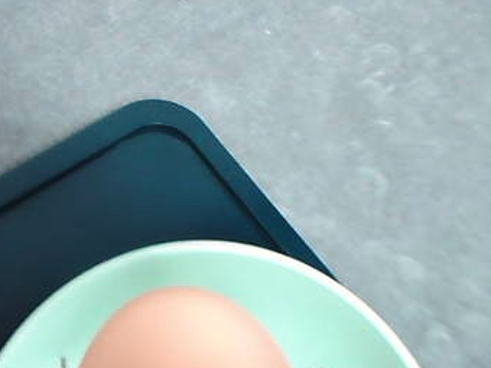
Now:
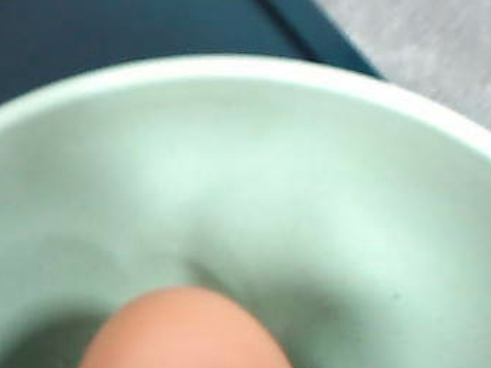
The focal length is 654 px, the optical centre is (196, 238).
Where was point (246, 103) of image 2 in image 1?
[214, 264]
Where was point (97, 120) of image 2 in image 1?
[138, 272]
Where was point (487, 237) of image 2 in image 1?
[340, 337]
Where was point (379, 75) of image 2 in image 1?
[297, 235]
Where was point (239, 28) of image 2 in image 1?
[211, 203]
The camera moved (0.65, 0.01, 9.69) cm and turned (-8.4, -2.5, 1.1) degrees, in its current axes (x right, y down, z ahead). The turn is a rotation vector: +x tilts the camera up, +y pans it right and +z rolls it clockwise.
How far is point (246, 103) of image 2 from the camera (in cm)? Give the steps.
In image 1: (214, 264)
Lens distortion: small
With the camera's turn undone = (214, 264) rotated by (8.4, 2.5, -1.1) degrees = (242, 167)
Disparity in y = 167 - 103 = 64 px
Pixels from centre = 167 - 238 = -71 px
Depth = (focal length * move down - pixels from centre * move ahead) / disparity = (654 * 0.01 - (-71) * 9.69) / 64 = (6.54 - (-687.99)) / 64 = 694.53 / 64 = 10.9 cm
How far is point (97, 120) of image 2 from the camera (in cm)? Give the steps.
In image 1: (138, 272)
Lens distortion: small
With the camera's turn undone = (138, 272) rotated by (8.4, 2.5, -1.1) degrees = (166, 177)
Disparity in x = 166 - 97 = 69 px
Pixels from centre = 166 - 196 = -30 px
Depth = (focal length * move right - pixels from centre * move ahead) / disparity = (654 * 0.65 - (-30) * 9.69) / 69 = (425.1 - (-290.7)) / 69 = 715.8 / 69 = 10.4 cm
